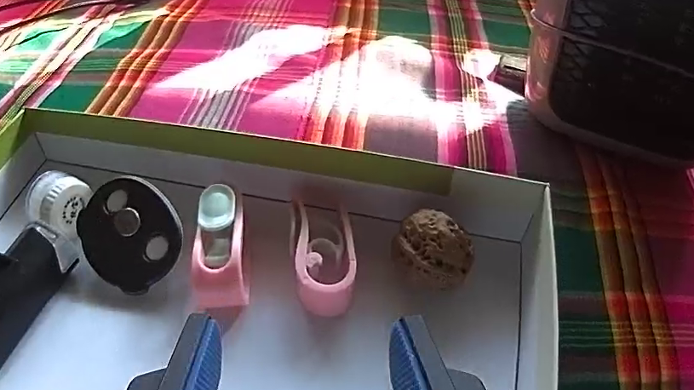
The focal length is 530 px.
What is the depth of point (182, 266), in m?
0.208
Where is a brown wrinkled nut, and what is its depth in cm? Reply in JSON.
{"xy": [433, 250], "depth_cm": 17.8}
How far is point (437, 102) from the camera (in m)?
0.278
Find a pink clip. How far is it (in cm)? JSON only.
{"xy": [325, 258], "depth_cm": 19.1}
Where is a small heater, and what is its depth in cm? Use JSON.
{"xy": [651, 12], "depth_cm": 18.2}
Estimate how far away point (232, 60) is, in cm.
31.4
